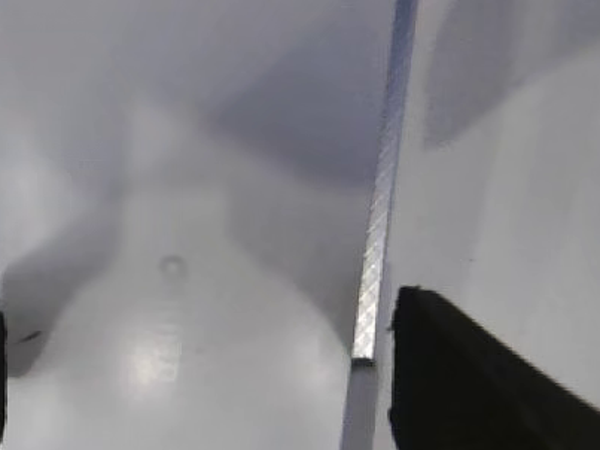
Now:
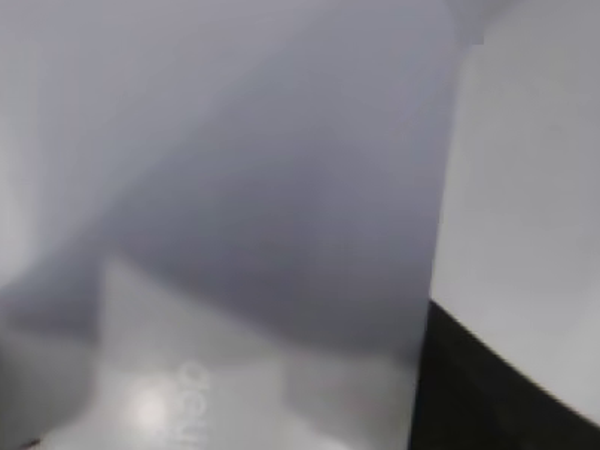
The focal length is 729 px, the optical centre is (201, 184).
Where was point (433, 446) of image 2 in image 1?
on the gripper
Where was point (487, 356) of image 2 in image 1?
on the gripper
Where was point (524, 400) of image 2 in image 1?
on the gripper
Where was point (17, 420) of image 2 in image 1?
moved
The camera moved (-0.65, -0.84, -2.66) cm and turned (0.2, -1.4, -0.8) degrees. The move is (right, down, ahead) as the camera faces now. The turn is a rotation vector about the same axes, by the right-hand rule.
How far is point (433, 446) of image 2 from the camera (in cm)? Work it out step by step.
Same point in image 1: it moves with the camera, so can't triangulate
Depth by eye: about 9.5 cm
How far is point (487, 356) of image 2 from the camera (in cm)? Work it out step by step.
Same point in image 1: it moves with the camera, so can't triangulate
Depth by eye: about 9.6 cm
